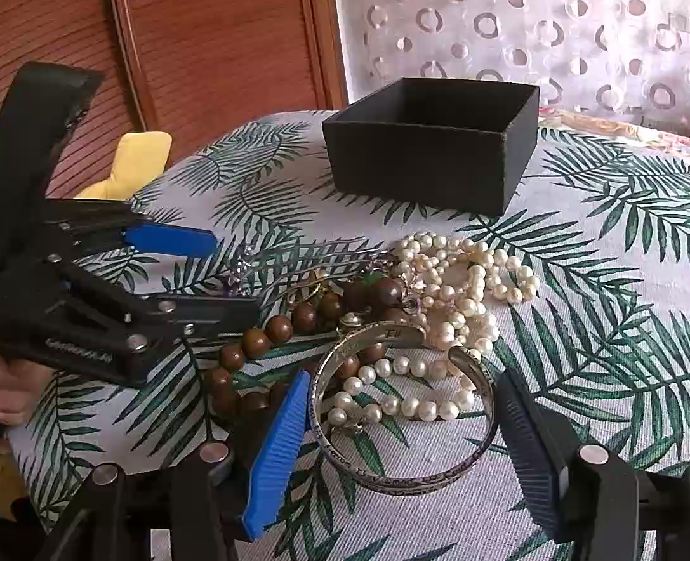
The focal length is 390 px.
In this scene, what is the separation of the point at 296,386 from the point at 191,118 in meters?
1.044

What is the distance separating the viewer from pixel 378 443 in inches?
5.37

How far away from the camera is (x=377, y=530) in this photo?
111mm

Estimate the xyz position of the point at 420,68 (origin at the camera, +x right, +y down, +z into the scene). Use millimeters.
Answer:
(392, -1208, 1960)

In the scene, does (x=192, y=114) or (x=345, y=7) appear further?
(x=345, y=7)

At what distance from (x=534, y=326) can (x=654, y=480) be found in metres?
0.107

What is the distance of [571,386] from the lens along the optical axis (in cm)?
13.3

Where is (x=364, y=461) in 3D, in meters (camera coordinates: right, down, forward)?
(0.006, 0.066, 0.132)

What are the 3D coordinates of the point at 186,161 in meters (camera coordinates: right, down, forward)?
(-0.198, -0.143, 0.438)

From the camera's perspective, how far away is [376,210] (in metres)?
0.259

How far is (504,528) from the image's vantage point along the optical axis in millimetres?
100

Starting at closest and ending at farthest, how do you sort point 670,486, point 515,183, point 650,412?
point 670,486, point 650,412, point 515,183

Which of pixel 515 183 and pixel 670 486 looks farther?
pixel 515 183

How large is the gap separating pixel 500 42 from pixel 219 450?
2.149 metres

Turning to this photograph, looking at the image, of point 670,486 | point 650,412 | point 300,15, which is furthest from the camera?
point 300,15

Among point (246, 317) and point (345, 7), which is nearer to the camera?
point (246, 317)

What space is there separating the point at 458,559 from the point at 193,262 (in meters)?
0.236

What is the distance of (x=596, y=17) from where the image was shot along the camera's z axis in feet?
4.117

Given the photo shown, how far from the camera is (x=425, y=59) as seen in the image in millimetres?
1913

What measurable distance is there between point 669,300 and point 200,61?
3.696 feet

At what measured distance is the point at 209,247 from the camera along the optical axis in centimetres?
24.2

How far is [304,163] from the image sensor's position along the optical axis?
34.8cm

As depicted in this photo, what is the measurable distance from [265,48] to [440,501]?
1.285 meters
